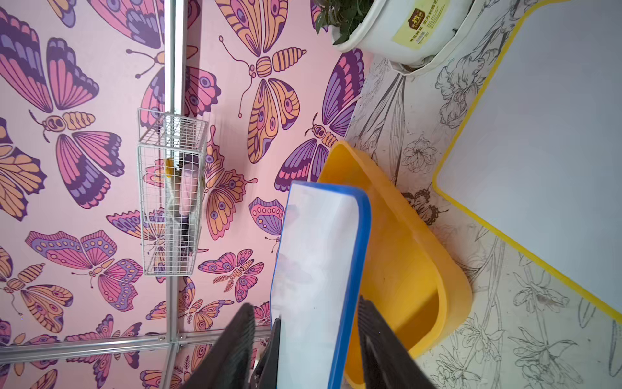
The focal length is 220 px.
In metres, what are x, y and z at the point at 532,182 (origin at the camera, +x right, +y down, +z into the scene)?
(0.226, -0.008, 0.216)

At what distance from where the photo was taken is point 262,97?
496mm

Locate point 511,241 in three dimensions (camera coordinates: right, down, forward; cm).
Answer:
(21.4, 4.9, 22.6)

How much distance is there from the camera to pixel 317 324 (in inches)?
5.87

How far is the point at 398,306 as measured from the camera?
34.7 cm

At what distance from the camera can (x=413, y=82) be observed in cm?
37.6

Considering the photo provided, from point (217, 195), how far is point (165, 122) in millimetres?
211

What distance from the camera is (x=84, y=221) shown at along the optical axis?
1.765ft

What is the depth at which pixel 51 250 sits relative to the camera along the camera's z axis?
1.816 ft

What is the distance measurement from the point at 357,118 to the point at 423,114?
193 millimetres

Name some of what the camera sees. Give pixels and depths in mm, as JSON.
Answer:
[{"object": "board", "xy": [313, 276], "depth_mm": 173}]

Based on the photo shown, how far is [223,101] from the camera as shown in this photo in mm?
482

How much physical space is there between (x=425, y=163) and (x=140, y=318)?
95.6 centimetres

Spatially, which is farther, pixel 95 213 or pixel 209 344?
pixel 209 344

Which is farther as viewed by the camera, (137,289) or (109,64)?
(137,289)

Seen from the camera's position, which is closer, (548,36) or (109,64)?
(548,36)

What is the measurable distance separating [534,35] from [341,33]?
0.739ft

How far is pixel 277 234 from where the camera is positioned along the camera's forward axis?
70.3 cm
